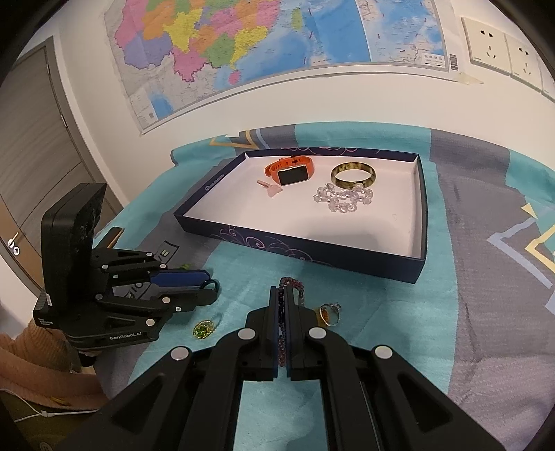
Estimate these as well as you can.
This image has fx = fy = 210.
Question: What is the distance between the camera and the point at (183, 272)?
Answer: It's 0.192 metres away.

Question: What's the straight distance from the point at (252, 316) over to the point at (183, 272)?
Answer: About 0.129 metres.

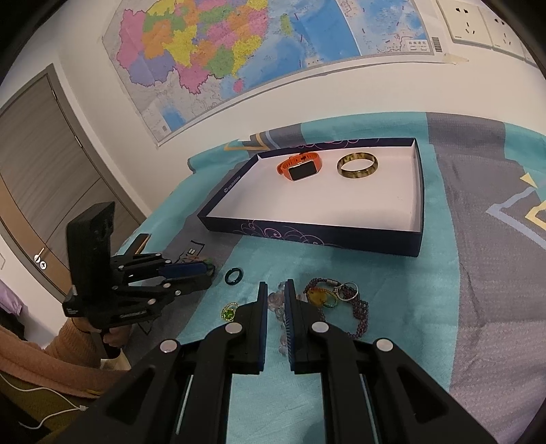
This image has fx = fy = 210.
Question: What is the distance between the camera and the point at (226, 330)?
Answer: It's 0.076 metres away.

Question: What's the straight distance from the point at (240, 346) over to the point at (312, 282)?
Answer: About 0.120 metres.

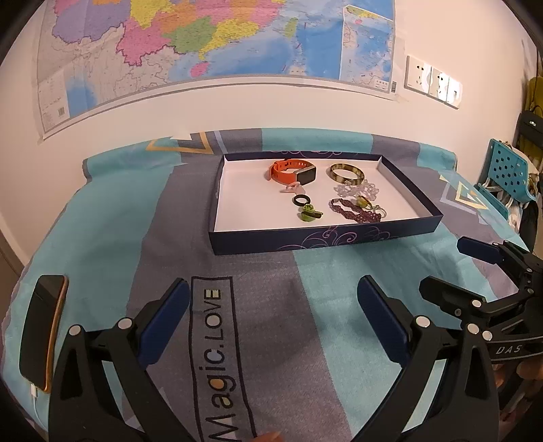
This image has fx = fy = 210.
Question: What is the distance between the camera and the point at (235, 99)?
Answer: It's 0.349 metres away.

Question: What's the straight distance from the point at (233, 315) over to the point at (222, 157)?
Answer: About 0.240 metres.

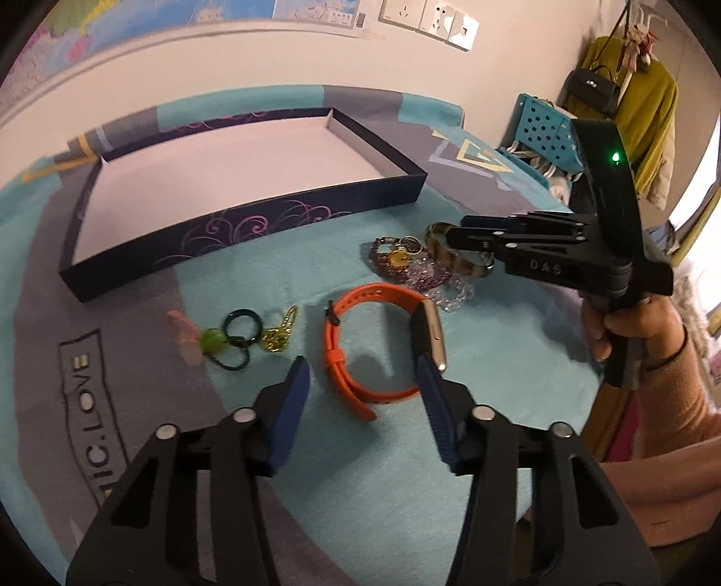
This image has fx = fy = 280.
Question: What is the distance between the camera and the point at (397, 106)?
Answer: It's 0.440 metres away.

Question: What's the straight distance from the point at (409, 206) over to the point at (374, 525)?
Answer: About 0.240 metres.

